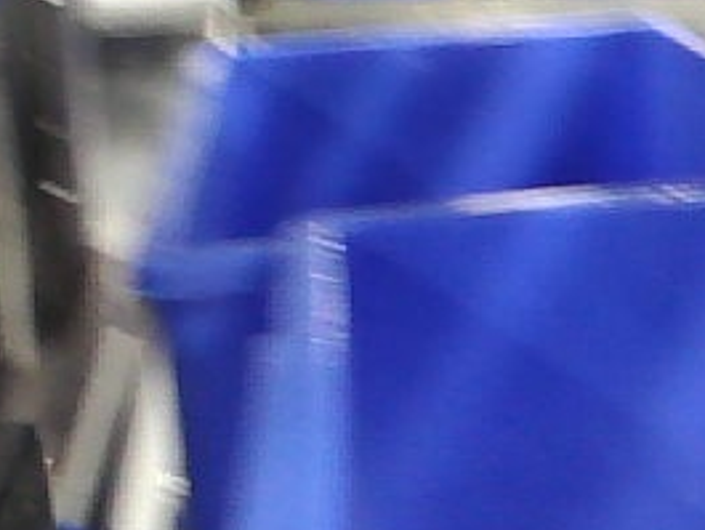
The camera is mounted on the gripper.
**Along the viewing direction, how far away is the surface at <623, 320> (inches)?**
Estimated at 20.5 inches.

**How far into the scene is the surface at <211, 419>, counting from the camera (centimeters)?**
It's about 56.1 centimeters away.

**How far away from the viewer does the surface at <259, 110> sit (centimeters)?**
90.1 centimeters.

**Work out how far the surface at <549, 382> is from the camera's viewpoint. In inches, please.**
21.0 inches or so.

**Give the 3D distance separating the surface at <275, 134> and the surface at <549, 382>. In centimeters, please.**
That's roughly 42.1 centimeters.

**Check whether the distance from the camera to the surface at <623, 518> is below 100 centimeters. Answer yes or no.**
yes

